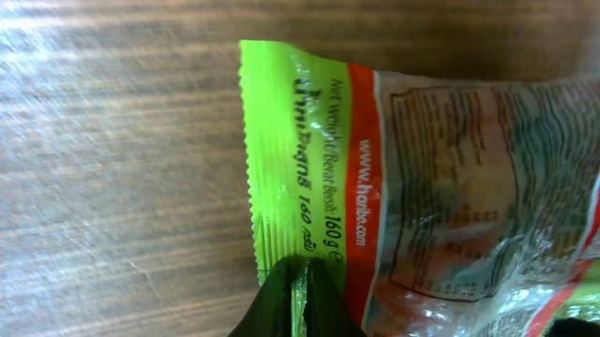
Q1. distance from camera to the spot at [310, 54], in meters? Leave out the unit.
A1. 0.079

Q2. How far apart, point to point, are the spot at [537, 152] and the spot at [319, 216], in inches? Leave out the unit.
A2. 2.7

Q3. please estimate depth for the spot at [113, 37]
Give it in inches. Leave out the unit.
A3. 2.7

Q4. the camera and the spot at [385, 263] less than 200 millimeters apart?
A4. yes

